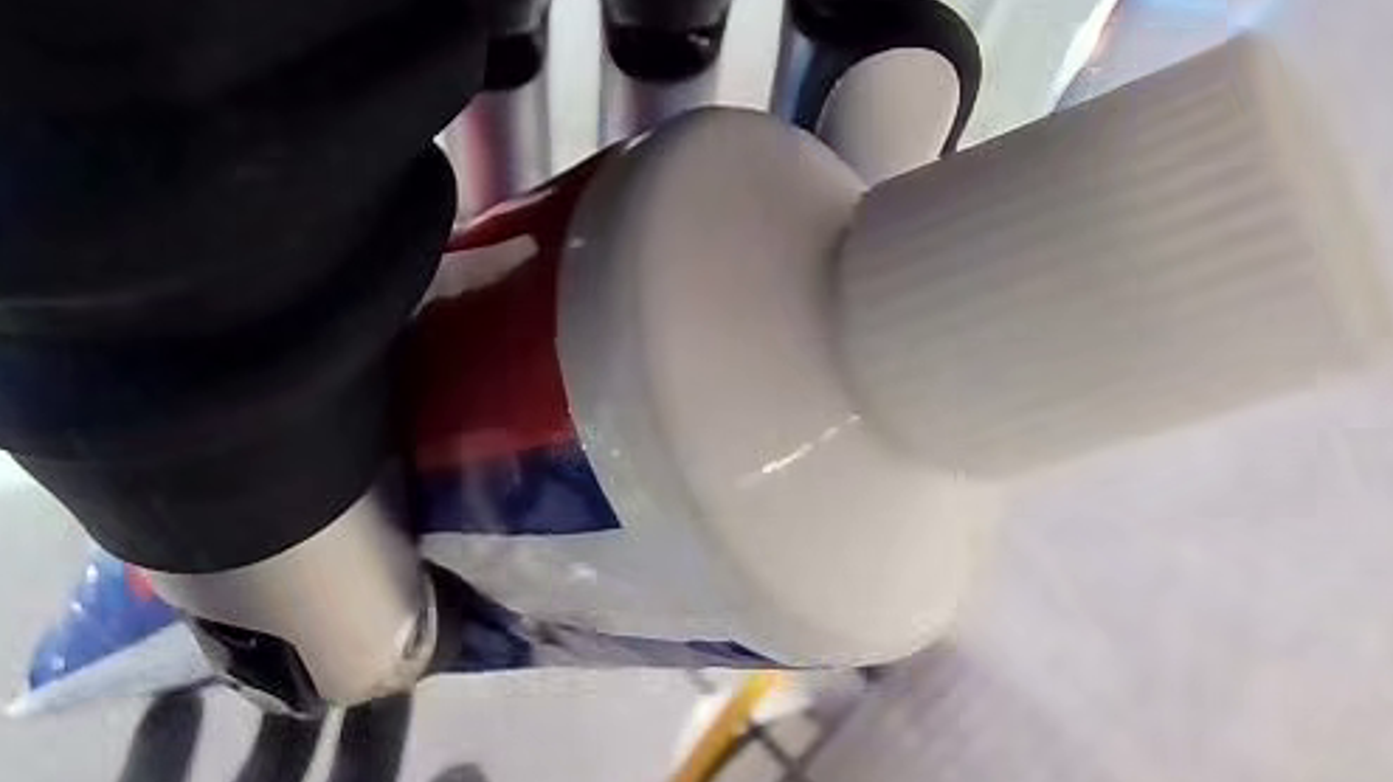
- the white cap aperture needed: 2.4 centimeters
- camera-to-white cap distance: 5.8 centimeters
